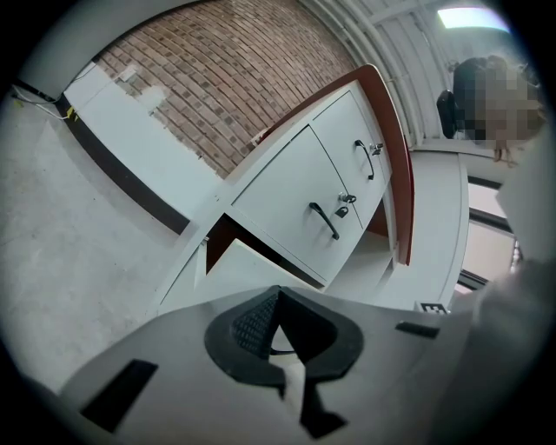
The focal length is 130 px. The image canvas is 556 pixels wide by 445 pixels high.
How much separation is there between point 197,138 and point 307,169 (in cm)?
64.8

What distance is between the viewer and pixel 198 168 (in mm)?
566

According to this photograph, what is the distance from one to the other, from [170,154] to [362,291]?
1212 millimetres

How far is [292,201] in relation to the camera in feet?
0.645

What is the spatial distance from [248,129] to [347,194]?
66.2 cm

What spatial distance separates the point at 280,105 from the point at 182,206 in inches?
32.18

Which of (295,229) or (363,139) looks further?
(363,139)

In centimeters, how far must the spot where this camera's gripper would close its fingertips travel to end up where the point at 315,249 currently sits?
15.5

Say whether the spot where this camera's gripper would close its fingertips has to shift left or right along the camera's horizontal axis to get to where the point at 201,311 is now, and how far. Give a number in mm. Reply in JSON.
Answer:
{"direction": "left", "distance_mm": 49}

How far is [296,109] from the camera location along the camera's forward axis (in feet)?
1.305

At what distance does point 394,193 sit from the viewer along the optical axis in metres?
0.418

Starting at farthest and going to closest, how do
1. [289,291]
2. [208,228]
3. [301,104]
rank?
[301,104]
[208,228]
[289,291]

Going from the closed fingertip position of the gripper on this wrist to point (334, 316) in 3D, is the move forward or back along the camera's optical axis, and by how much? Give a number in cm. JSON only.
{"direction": "back", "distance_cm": 5.4}

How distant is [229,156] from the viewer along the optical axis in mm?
631

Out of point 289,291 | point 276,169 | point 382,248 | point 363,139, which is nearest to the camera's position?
point 289,291

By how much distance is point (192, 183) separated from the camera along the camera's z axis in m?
0.556

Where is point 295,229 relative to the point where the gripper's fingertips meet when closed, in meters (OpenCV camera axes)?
(0.024, -0.040, 0.103)

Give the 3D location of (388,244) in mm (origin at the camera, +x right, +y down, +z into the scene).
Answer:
(677, 142, 639)

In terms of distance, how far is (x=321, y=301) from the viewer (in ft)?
0.249

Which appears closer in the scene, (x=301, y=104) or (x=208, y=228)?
(x=208, y=228)

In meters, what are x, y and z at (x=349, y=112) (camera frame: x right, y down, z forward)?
(0.157, -0.233, 0.211)

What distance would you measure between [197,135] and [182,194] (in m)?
0.308

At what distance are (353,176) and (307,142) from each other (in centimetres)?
13.8

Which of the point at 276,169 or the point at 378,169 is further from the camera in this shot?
the point at 378,169

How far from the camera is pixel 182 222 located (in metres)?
0.547

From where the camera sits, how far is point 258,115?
0.631 metres

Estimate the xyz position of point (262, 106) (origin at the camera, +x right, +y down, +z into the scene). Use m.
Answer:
(-0.080, -0.679, 0.626)
